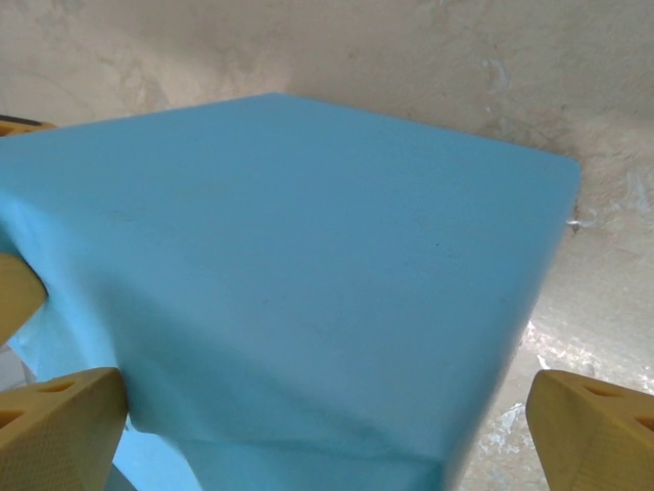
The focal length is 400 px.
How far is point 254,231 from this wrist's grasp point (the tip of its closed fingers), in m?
0.041

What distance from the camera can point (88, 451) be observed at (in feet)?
0.267

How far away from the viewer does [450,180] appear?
127 millimetres

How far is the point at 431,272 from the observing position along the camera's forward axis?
89 mm

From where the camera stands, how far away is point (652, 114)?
0.143 m

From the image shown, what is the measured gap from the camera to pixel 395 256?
9.2cm

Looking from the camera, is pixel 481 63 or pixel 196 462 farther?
pixel 481 63

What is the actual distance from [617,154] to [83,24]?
37.3 centimetres

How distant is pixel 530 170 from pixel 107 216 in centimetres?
13.3

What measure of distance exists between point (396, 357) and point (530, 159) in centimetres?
11.4

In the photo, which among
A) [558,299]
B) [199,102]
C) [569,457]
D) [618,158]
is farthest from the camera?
[199,102]

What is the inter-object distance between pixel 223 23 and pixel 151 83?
84 mm

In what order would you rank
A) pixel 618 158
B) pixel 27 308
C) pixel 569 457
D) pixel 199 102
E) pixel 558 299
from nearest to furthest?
pixel 569 457
pixel 27 308
pixel 618 158
pixel 558 299
pixel 199 102

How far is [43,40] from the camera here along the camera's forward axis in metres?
0.357

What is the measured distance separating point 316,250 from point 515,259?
0.155ft

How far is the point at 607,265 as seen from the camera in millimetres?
163

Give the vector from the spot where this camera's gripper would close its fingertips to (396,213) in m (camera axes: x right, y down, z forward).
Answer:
(0.019, -0.042, 0.014)

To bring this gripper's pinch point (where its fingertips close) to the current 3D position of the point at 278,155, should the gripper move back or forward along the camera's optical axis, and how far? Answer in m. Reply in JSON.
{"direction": "forward", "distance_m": 0.042}

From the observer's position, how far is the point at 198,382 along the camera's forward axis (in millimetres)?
77

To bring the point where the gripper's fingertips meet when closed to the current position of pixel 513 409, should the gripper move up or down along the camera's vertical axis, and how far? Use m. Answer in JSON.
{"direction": "down", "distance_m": 0.050}

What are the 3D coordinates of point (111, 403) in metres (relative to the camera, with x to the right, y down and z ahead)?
(-0.048, 0.036, 0.090)

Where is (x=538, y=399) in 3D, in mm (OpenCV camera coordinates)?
(49, 36, 91)

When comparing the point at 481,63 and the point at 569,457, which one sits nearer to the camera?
the point at 569,457

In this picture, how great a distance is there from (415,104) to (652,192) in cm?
10.0

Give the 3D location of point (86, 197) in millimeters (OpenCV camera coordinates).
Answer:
(-59, -11, 99)

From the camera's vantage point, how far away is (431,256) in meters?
0.093
